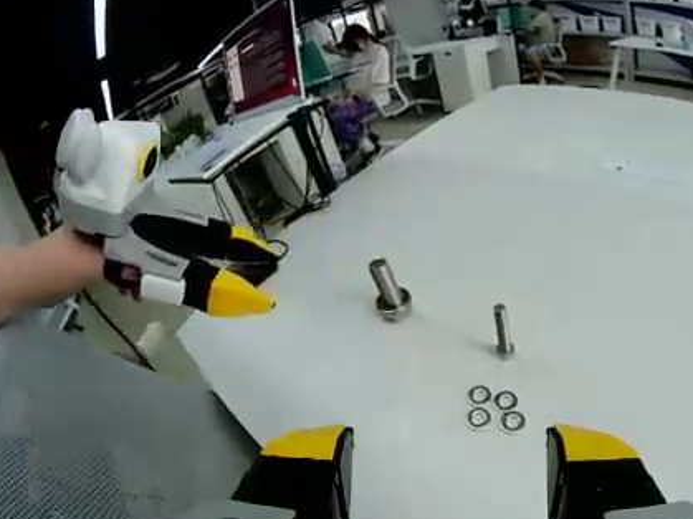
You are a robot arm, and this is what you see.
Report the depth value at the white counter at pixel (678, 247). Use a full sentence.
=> The distance between the camera and the white counter at pixel (678, 247) comes out to 25.6 centimetres.
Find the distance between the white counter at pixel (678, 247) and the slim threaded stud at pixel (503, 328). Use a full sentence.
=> The straight-line distance between the white counter at pixel (678, 247) and the slim threaded stud at pixel (503, 328) is 25.3 centimetres.
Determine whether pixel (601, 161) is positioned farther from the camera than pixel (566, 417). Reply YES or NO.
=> YES
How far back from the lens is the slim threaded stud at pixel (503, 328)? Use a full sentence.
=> From the viewpoint of this photo, the slim threaded stud at pixel (503, 328) is 24.6 centimetres away.
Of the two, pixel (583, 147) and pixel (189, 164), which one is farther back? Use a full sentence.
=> Comparing pixel (189, 164) and pixel (583, 147), the more distant object is pixel (189, 164).
